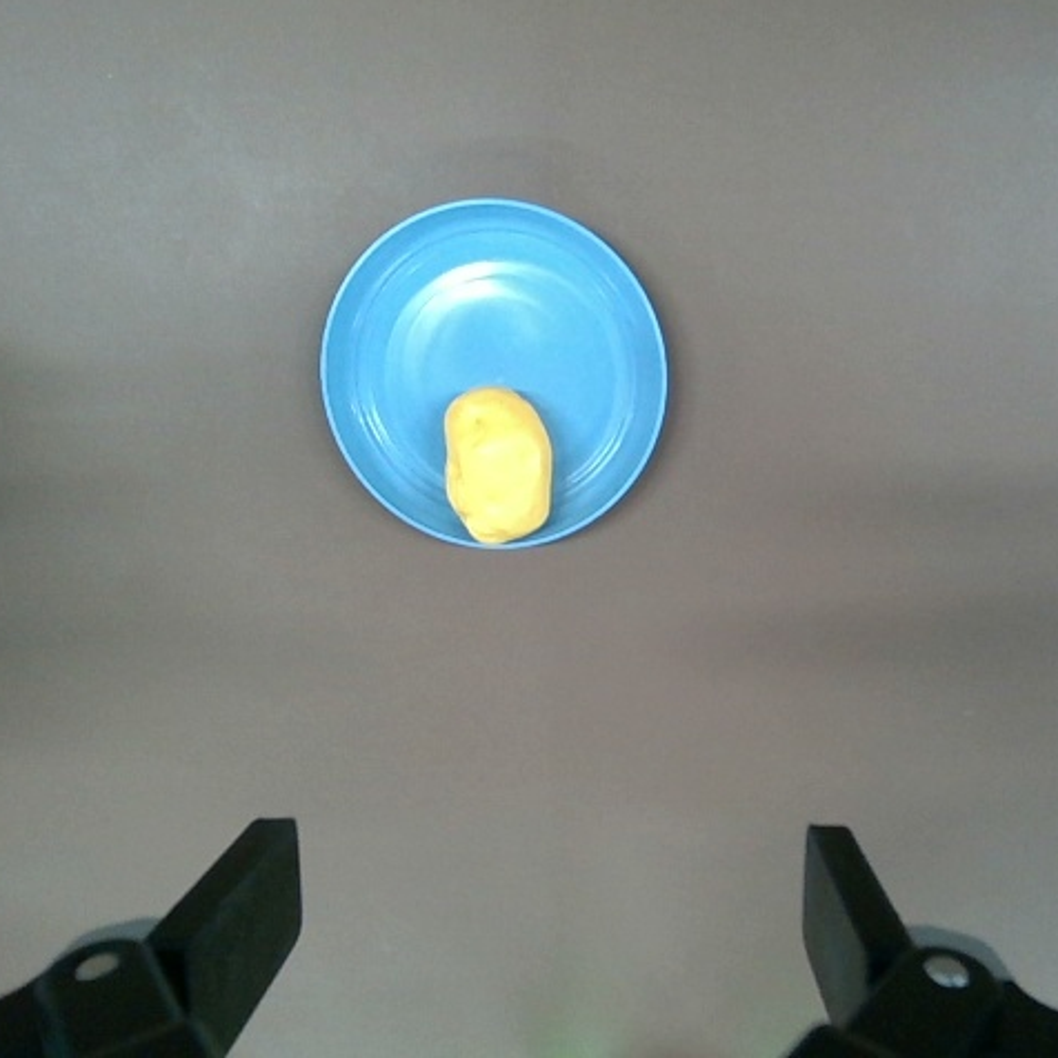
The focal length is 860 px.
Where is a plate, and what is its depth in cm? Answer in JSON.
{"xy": [490, 292], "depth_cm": 50.2}
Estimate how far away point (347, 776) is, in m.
0.587
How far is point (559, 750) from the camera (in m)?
0.579
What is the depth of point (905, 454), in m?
0.527
